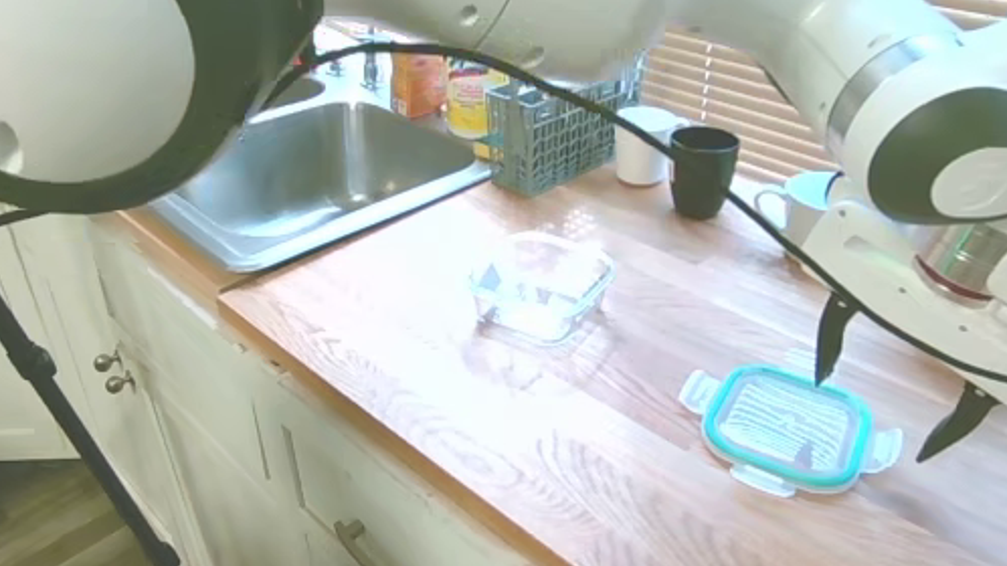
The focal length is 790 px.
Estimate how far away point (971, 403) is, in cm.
53.8
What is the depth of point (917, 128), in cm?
37.8
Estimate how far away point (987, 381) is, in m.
0.515
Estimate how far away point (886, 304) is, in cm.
55.1
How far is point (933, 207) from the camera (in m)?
0.395
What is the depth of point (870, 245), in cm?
54.7
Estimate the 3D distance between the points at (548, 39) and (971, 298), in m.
0.353
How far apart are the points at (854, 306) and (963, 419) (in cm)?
10.4
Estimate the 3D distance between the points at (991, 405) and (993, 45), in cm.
26.2
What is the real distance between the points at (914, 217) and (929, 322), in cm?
15.9
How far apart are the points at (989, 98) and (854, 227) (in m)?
0.187
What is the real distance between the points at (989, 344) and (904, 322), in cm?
5.5
